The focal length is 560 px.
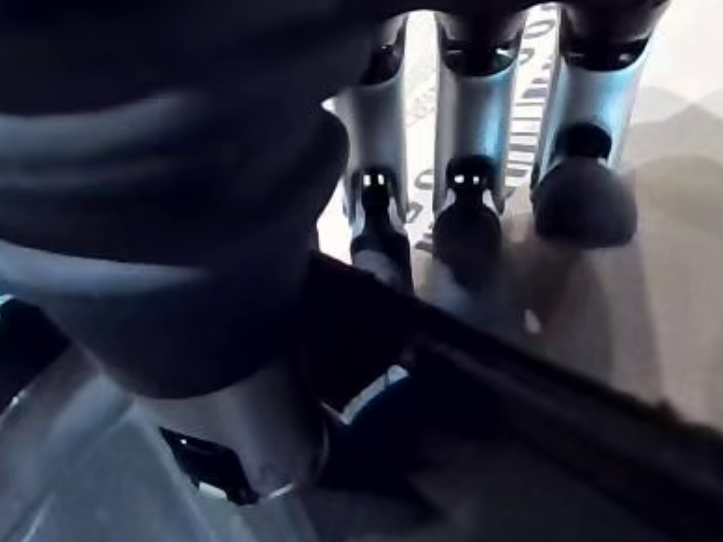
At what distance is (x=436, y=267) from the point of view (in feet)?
0.429

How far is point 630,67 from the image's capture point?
0.412 ft

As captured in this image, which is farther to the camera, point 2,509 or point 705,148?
point 2,509

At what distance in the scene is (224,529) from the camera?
0.119 meters

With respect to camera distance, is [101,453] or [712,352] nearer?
[712,352]

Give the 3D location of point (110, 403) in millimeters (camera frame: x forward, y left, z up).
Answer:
(215, 94, -50)

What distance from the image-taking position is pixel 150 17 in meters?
0.047

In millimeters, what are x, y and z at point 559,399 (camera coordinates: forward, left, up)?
(93, -34, -22)

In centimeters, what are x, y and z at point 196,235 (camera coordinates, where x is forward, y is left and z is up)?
(6.1, 1.7, 0.4)

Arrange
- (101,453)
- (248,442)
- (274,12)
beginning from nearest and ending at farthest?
(274,12), (248,442), (101,453)

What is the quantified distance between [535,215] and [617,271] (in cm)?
2.4

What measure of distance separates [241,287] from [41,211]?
0.070 ft

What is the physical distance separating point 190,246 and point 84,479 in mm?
174

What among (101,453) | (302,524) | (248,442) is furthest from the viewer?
(101,453)

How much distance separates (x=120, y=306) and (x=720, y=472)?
0.090 metres

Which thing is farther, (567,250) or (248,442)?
(567,250)

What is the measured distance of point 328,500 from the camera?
0.355 ft

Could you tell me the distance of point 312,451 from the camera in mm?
79

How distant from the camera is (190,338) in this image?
0.220 ft

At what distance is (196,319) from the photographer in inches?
2.58

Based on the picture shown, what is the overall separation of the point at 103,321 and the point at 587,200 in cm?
12.0

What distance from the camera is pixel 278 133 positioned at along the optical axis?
0.199 ft
